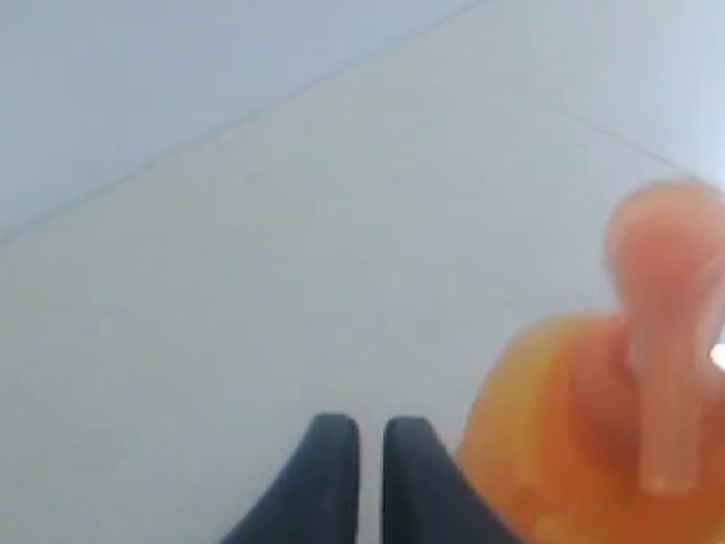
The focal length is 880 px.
Find the depth of the point at (4, 528). Answer in millimeters. No need to be exact. Digits only.

417

Tell me how far it is between the point at (310, 523) and the point at (310, 467). Answer in millimeters. No need to be exact. Digits only.

14

Guess how far the point at (72, 442) is from the lens. Answer in millimeters. No need to be exact. Digits only.

455

For this photo, is the point at (310, 467) or the point at (299, 172) closer to the camera?

point at (310, 467)

